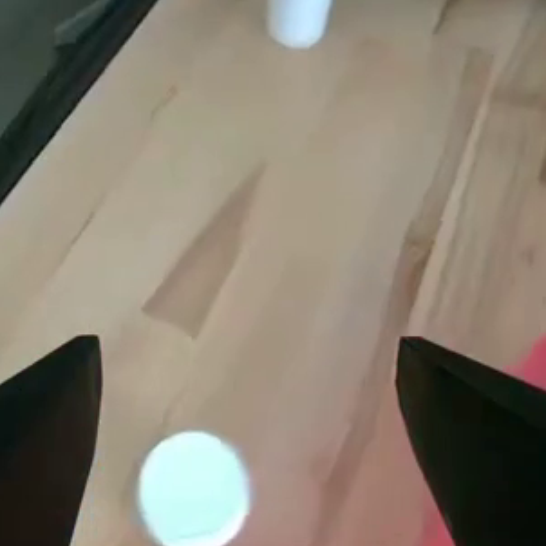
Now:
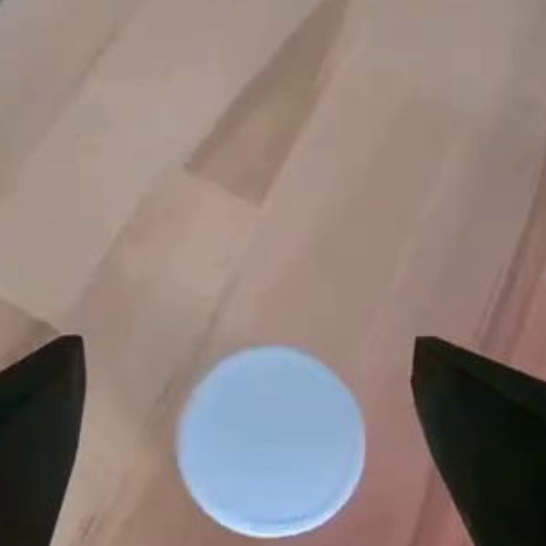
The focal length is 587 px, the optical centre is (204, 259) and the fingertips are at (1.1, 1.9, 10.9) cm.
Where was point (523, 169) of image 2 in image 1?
[375, 305]
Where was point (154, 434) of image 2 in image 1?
[126, 500]
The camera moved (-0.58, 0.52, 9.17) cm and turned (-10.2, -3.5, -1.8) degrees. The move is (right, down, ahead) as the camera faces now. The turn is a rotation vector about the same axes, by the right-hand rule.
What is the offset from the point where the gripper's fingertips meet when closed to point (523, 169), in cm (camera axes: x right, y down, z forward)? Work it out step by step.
Match in image 1: (375, 305)
Lens distortion: small
With the camera's turn undone = (375, 305) rotated by (10.2, 3.5, 1.8) degrees = (415, 206)
Shift in x = 415 − 523 = -108 px
Pixels from centre = 415 − 204 = 211 px
Depth = (focal length × move right − pixels from centre × move ahead) / shift = (587 × (-0.58) − 211 × 9.17) / (-108) = (-340.46 − 1934.87) / (-108) = -2275.33 / (-108) = 21.1 cm
Right of the camera = (x − centre x) × depth / focal length = (523 − 204) × 21.1 / 587 = 11.5 cm
Down from the camera = (y − centre y) × depth / focal length = (169 − 259) × 21.1 / 587 = -3.2 cm
Offset = (right, down, depth) − fingertips = (11.5, -3.2, 21.1) − (1.1, 1.9, 10.9) = (10.4, -5.1, 10.2) cm
If I closed now, would that point be between the fingertips? no
